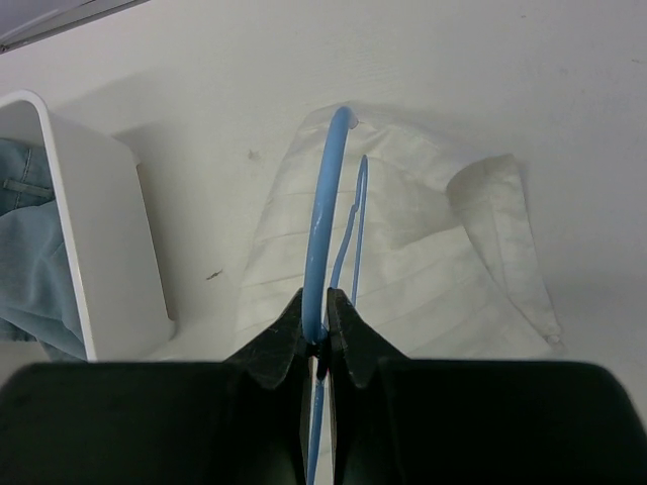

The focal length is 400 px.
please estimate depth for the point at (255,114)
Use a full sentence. The estimated depth of the point at (255,114) from the camera is 0.534 metres.
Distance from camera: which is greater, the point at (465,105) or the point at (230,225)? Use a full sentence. Of the point at (465,105) and the point at (230,225), the one with the larger depth is the point at (230,225).
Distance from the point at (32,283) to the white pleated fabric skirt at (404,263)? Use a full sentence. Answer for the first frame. The distance of the white pleated fabric skirt at (404,263) from the point at (32,283) is about 0.429 metres.
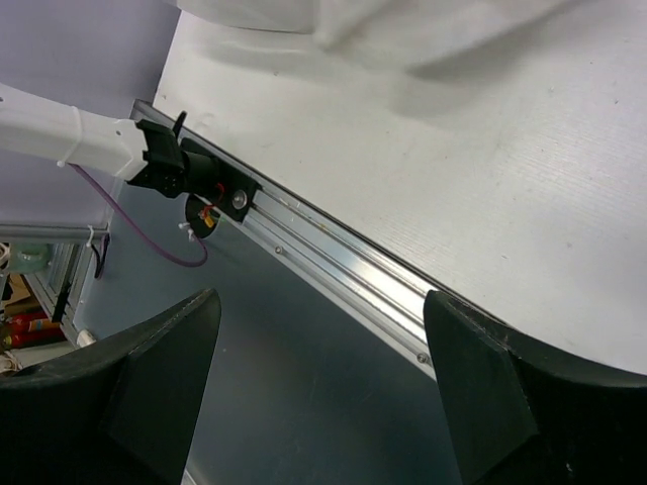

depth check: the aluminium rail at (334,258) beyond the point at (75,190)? No.
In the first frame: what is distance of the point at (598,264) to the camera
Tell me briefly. The point at (598,264) is at a depth of 0.416 metres.
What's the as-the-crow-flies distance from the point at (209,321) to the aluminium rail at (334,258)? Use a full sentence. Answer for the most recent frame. The actual distance between the point at (209,321) and the aluminium rail at (334,258) is close to 0.379 metres.
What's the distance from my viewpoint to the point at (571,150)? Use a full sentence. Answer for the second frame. The distance from the camera to the point at (571,150) is 0.363 metres.
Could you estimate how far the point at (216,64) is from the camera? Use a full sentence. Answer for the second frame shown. Measured from the camera, the point at (216,64) is 0.655 metres away.
